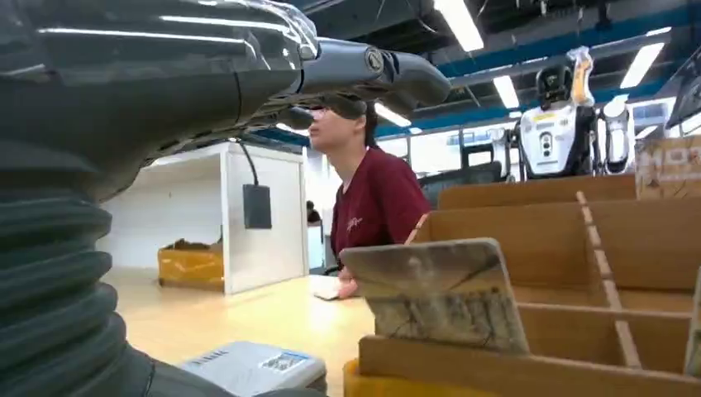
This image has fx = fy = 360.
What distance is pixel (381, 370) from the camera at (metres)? Around 0.142 m.
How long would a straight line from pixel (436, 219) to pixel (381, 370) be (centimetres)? 12.9 cm
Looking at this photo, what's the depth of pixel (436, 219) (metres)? Estimated at 0.249 m.
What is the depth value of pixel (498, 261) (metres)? It's roughly 0.103 m from the lens.
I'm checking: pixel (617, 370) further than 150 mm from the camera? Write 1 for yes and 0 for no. 0
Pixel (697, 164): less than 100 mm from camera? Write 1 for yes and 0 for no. 0
